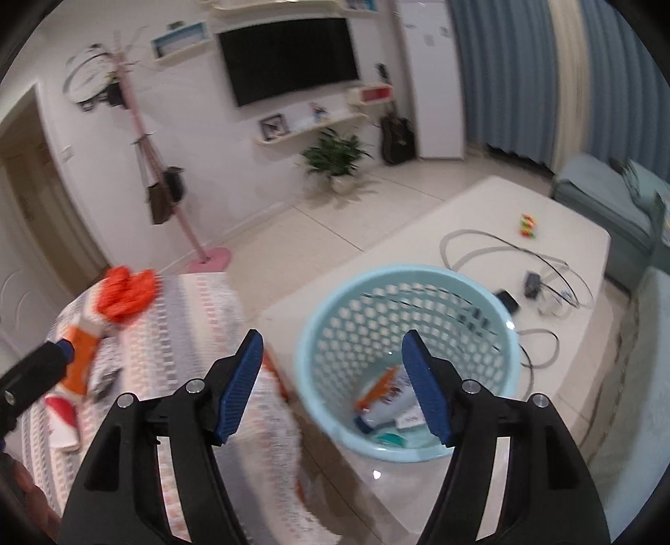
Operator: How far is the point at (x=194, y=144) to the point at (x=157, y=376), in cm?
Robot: 170.4
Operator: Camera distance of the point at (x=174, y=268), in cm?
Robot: 170.5
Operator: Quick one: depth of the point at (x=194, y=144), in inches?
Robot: 54.5
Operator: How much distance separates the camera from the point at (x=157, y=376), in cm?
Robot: 20.0
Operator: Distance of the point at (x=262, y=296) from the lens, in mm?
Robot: 1343
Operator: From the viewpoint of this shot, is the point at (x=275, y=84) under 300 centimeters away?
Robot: Yes
